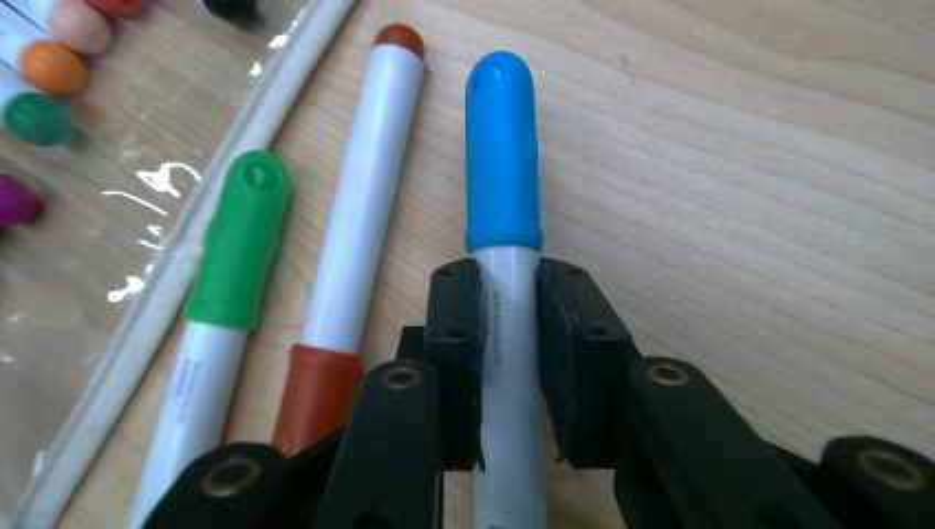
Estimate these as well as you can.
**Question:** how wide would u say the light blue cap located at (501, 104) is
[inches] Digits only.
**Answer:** 0.5

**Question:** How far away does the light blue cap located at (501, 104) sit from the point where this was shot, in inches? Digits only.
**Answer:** 3.8

